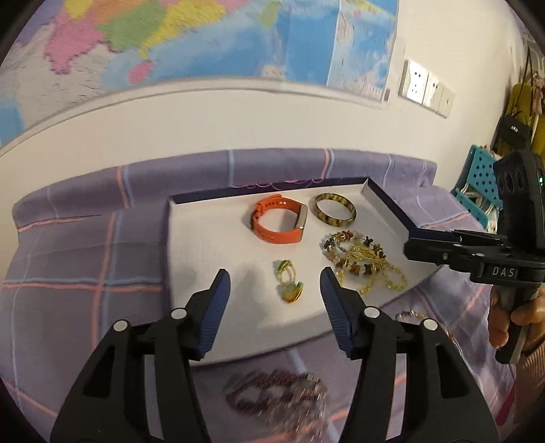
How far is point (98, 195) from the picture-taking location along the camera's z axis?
0.23 meters

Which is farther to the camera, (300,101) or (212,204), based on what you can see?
(300,101)

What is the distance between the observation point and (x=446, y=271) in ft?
0.72

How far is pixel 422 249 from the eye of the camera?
0.14 metres

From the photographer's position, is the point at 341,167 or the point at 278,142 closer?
the point at 278,142

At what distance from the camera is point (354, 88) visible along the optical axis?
0.949 feet

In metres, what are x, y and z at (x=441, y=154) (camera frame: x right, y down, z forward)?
(0.524, -0.204, 0.480)

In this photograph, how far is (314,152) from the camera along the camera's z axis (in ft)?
1.10

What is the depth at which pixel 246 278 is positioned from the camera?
190 millimetres

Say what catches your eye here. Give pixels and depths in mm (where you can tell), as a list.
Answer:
- dark red bead bracelet (273, 392)
- mottled bangle (335, 209)
- teal perforated stool (477, 177)
- shallow white tray (204, 245): 211 mm
- small green-yellow pendant (290, 290): 177 mm
- orange watch (279, 222): 249 mm

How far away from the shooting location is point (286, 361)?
13.8 centimetres

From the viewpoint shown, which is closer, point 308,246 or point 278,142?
point 308,246

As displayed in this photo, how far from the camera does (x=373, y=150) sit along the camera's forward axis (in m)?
0.39

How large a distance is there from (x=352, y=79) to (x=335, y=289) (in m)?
0.34

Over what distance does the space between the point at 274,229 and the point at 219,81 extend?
21.0cm

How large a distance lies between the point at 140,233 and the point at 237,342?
163 mm

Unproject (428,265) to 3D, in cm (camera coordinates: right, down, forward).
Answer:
(20.4, 6.0, 21.8)

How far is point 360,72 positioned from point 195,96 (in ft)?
0.88
